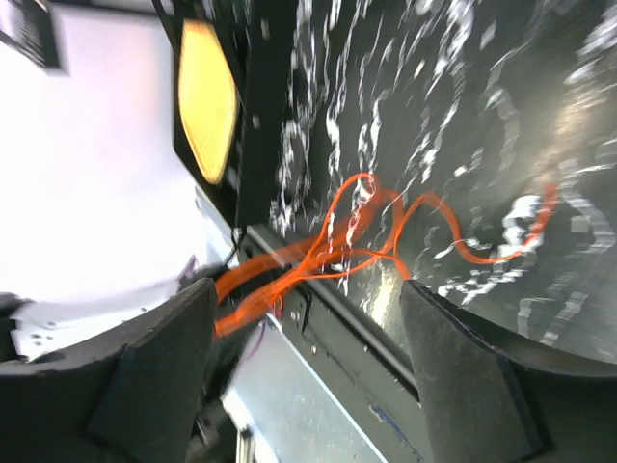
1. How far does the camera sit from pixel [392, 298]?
0.390 metres
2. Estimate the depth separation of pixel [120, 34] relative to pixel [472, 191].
0.272 metres
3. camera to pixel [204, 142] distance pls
0.578 metres
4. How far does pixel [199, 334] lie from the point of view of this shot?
0.122 metres
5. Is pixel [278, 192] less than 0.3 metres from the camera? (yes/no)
no
